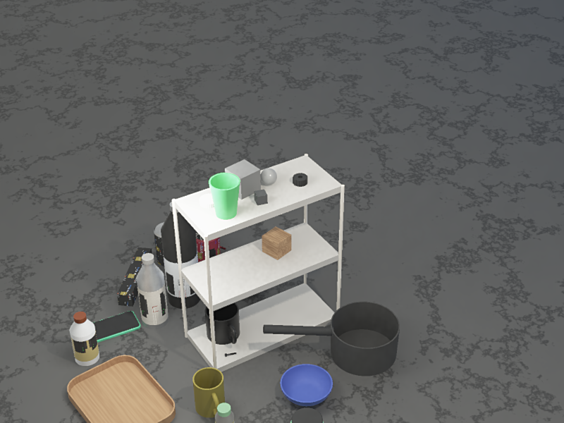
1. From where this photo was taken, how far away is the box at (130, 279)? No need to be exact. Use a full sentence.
The range from the camera to the box at (130, 279) is 2.5m.
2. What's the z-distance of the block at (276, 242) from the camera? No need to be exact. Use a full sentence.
The distance from the camera to the block at (276, 242) is 2.3m.
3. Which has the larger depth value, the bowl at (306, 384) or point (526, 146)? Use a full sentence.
Comparing how far the bowl at (306, 384) and point (526, 146) are from the camera, the farther is point (526, 146).
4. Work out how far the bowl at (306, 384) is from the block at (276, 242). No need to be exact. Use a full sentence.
The distance from the bowl at (306, 384) to the block at (276, 242) is 0.3m.
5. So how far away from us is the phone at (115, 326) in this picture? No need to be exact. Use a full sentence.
Relative to the camera, the phone at (115, 326) sits at a depth of 2.4m.
